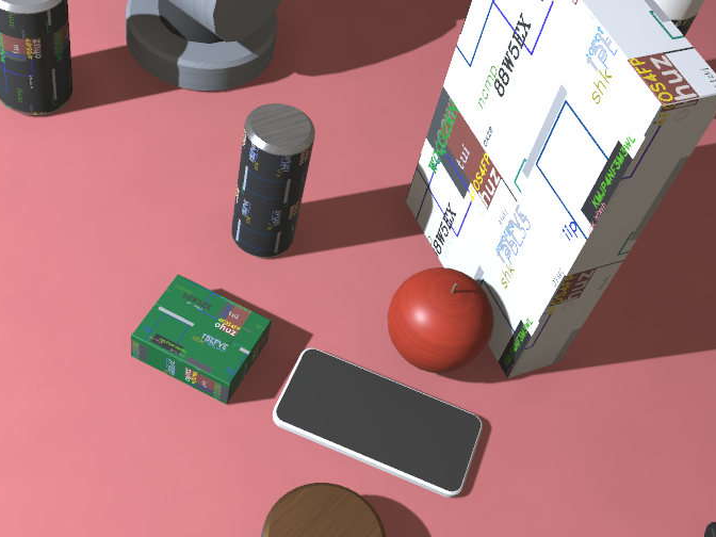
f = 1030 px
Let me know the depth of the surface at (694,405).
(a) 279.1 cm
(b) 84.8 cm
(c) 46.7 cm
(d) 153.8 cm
b

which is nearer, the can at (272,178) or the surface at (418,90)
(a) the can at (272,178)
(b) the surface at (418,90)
a

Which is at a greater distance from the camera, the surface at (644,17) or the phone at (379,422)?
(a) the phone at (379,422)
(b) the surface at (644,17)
a

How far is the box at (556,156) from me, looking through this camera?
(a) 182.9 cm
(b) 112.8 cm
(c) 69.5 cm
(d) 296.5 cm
c

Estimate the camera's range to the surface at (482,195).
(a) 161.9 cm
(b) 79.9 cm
b

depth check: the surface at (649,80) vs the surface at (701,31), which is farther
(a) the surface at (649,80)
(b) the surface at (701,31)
b

